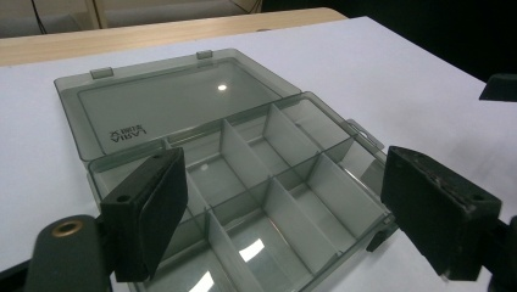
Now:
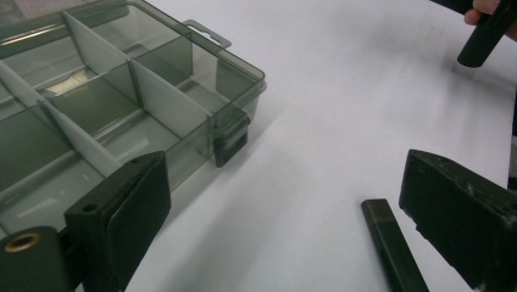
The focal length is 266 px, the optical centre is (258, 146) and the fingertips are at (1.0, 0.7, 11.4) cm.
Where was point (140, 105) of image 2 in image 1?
[305, 181]
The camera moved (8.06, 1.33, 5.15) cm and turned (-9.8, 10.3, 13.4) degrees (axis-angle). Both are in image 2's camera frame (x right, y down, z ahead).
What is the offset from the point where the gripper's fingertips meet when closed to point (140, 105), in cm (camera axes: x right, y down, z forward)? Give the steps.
Same point in image 1: (305, 181)
Lens distortion: small
With the camera's turn undone = (305, 181) rotated by (9.8, -10.3, -13.4) degrees = (258, 129)
Shift in x = 258 − 140 = 118 px
Pixels from centre = 258 − 258 = 0 px
Depth = (focal length × move right − pixels from centre × move ahead) / shift = (266 × 8.06 − 0 × 5.15) / 118 = (2143.96 − 0) / 118 = 2143.96 / 118 = 18.2 cm
Right of the camera = (x − centre x) × depth / focal length = (140 − 258) × 18.2 / 266 = -8.1 cm
Down from the camera = (y − centre y) × depth / focal length = (105 − 146) × 18.2 / 266 = -2.8 cm
From the fingertips = (right, down, depth) − fingertips = (-8.1, -2.8, 18.2) − (1.0, 0.7, 11.4) = (-9.1, -3.5, 6.8) cm
Between the fingers? no
